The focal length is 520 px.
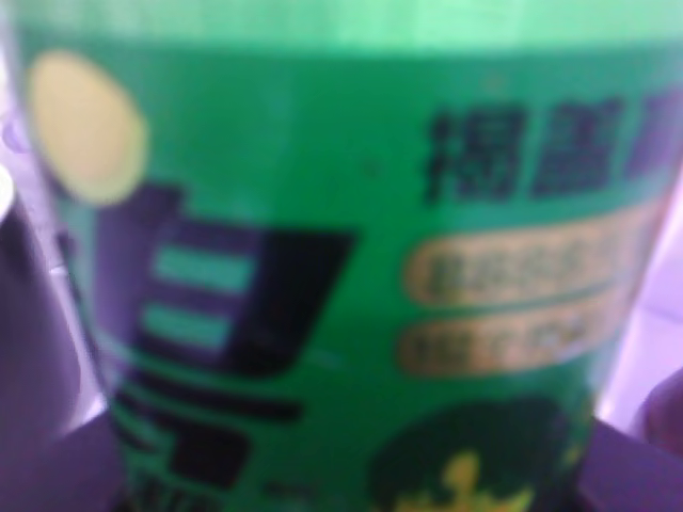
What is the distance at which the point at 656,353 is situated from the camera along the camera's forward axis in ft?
0.76

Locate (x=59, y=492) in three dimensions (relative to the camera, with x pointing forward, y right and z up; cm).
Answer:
(5.8, -3.1, -2.8)

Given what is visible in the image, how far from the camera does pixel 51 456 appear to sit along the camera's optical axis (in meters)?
0.07

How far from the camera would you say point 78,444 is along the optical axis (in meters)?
0.07

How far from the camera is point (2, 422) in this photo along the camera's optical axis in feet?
0.47

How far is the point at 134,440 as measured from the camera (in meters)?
0.07

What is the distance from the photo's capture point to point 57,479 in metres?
0.06

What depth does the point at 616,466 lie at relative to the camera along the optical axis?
0.06m

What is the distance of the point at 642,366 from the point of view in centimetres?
22.5

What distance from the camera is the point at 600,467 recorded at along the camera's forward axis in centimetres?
6.2
